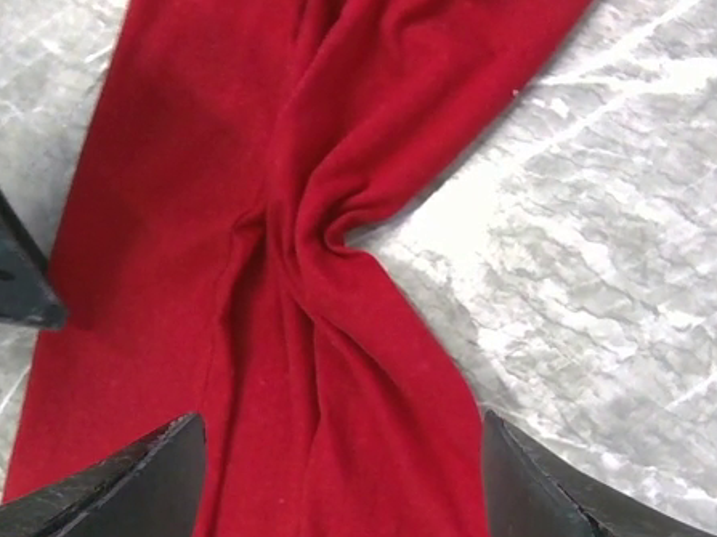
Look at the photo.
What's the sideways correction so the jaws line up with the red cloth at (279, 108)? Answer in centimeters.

For the red cloth at (279, 108): 3.6 centimeters to the left.

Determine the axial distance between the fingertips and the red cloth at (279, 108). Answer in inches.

The red cloth at (279, 108): 8.0 inches.

